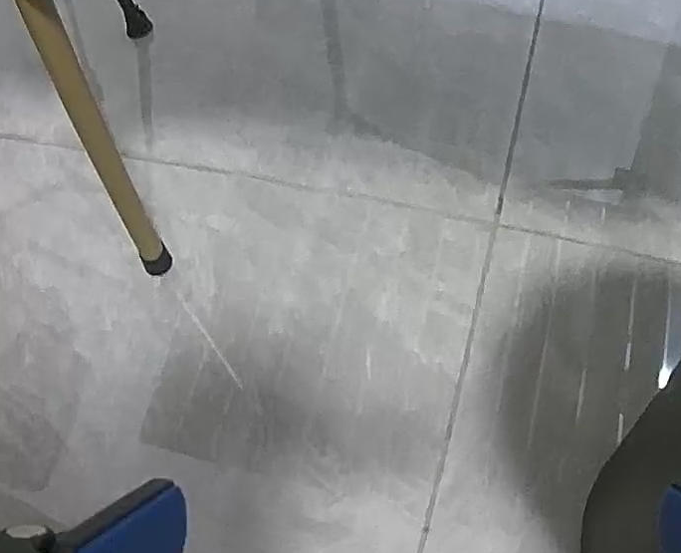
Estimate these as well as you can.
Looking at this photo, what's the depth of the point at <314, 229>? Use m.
It's about 0.588 meters away.
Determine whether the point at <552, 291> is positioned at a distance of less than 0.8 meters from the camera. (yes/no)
yes
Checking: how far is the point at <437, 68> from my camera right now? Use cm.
That's 66.0 centimeters.
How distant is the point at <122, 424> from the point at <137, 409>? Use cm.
Looks like 1.6 centimeters.
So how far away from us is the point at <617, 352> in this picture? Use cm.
That's 51.4 centimeters.
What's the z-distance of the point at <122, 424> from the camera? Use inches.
About 20.6 inches from the camera.
